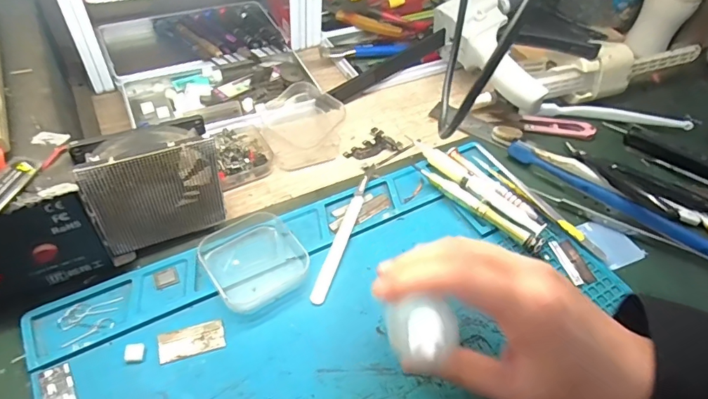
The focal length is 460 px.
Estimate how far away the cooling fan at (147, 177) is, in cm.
30.7
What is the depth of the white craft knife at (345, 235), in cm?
35.3
